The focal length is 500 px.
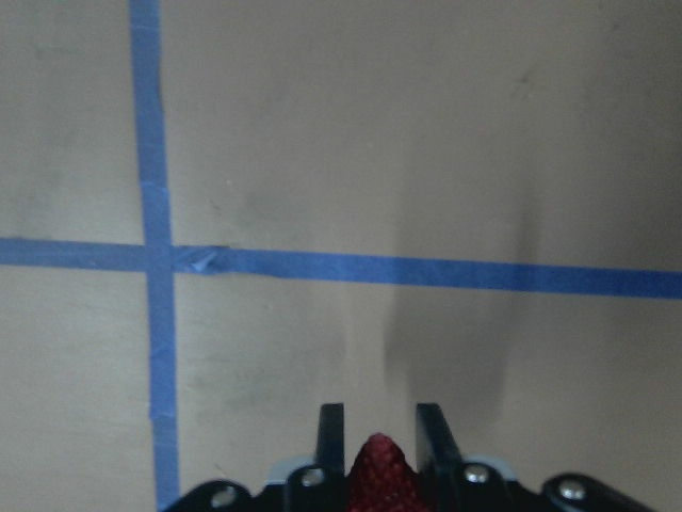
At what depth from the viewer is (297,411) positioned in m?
0.202

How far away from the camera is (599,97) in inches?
6.72

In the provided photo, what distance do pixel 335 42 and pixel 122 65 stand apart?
0.254 ft

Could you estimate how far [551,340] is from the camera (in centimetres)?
18.9

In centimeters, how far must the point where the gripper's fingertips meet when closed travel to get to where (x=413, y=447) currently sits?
5.0

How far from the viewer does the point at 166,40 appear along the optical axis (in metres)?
0.175

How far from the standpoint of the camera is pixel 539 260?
183mm

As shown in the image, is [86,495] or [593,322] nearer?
[593,322]

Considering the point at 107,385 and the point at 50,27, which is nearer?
the point at 50,27

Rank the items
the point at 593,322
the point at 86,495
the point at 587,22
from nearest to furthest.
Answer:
the point at 587,22, the point at 593,322, the point at 86,495

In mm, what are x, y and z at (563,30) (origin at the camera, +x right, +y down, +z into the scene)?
(75, -77, 167)

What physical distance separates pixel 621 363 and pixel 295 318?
127 millimetres

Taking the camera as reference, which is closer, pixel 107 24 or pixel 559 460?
pixel 107 24

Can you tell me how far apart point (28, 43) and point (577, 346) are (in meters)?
0.233

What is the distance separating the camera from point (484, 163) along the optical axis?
0.178m

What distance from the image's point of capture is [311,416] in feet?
0.664

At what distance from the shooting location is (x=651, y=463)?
0.198 meters

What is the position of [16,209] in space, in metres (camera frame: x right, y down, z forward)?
(-0.127, -0.019, 0.192)

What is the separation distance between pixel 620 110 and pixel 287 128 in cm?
11.7

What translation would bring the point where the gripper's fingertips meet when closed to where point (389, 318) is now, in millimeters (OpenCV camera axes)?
(6, -34, 31)

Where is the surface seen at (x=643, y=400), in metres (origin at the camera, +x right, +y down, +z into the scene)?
(0.117, 0.056, 0.192)

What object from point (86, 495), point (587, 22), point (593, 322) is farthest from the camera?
point (86, 495)

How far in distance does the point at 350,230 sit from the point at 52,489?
176 mm

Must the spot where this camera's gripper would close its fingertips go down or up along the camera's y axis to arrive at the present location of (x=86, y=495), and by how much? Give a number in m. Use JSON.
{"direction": "down", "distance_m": 0.047}

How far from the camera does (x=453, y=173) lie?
0.587ft

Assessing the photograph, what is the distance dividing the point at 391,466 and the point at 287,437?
0.263 ft

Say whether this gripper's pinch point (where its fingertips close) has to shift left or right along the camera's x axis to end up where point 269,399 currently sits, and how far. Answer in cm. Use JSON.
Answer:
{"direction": "left", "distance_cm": 4.2}
